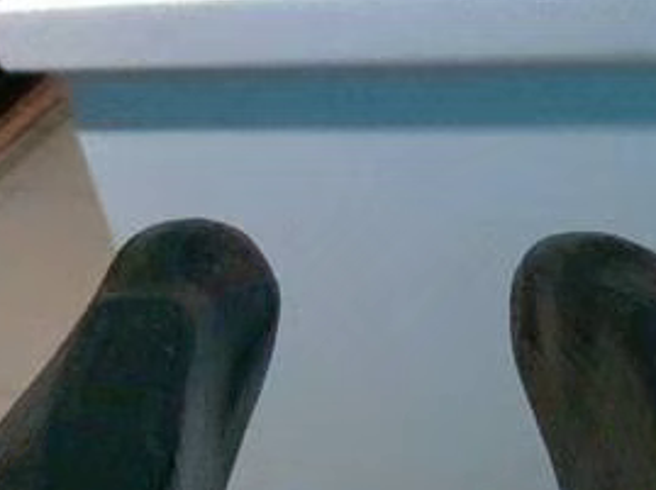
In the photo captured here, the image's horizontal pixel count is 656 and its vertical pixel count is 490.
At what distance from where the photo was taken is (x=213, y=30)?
408 mm

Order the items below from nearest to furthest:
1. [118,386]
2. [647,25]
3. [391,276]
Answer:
1. [118,386]
2. [647,25]
3. [391,276]

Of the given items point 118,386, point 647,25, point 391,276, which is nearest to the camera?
point 118,386

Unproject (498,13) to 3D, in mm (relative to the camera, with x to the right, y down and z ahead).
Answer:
(64, -87, 366)

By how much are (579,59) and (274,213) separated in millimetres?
167

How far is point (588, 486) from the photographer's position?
8.2 centimetres

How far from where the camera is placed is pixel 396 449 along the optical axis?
52.7 centimetres

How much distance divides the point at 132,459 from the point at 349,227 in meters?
0.39

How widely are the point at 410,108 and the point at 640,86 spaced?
0.300 feet

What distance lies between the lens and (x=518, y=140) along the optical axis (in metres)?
0.40

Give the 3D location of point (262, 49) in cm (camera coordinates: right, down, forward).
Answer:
(-2.7, -8.1, 40.4)

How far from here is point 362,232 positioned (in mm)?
456

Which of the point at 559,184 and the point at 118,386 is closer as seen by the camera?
the point at 118,386

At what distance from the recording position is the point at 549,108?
0.39 meters

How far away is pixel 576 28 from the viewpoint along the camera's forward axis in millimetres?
357

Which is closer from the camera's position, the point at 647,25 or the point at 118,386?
the point at 118,386

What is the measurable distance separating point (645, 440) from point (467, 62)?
322mm

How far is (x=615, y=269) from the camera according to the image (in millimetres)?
87

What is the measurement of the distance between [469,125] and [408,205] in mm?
51

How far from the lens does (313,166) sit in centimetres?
44.2

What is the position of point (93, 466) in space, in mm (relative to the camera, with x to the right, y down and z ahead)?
(-15, 14, 63)

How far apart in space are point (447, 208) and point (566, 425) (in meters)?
0.34
